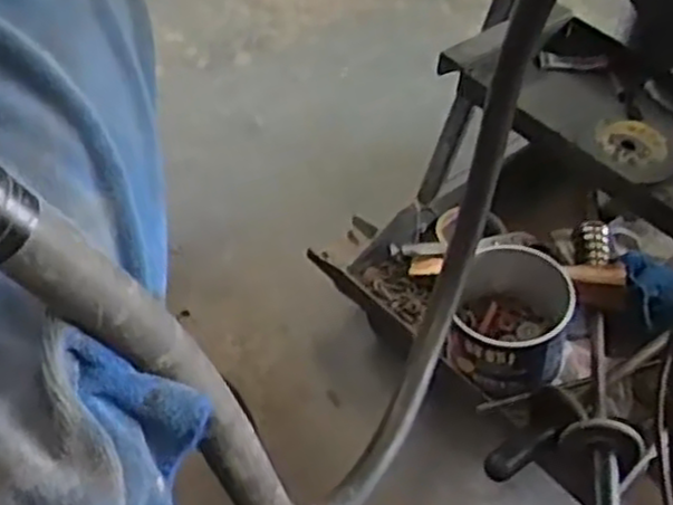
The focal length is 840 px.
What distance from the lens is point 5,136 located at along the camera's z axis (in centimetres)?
33.6

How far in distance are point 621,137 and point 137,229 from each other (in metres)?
0.60

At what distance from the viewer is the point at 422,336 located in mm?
685

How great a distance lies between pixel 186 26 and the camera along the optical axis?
63.47 inches

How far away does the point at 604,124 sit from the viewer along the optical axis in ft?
2.69

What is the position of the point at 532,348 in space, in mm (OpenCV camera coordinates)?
(201, 98, 848)

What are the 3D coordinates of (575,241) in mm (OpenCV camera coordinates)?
(309, -14, 1072)

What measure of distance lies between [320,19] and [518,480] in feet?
3.53

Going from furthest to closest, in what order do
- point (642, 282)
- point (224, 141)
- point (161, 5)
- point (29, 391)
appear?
point (161, 5) → point (224, 141) → point (642, 282) → point (29, 391)

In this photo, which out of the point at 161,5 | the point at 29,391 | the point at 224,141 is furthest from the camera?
the point at 161,5

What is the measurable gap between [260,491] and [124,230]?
5.31 inches

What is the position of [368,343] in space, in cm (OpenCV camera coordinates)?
(4.2, 11.9, 109.4)

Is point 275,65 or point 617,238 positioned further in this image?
point 275,65

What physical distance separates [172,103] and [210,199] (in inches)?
8.35

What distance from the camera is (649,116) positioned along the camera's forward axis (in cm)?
83.8

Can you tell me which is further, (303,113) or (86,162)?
(303,113)

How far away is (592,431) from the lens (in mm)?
804

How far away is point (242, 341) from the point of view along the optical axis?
1.09m

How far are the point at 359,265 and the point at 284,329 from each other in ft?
0.53

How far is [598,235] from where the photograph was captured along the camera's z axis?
1.03m

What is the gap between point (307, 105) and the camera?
1403 mm

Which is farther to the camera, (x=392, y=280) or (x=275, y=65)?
(x=275, y=65)

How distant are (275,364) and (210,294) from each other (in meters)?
0.15
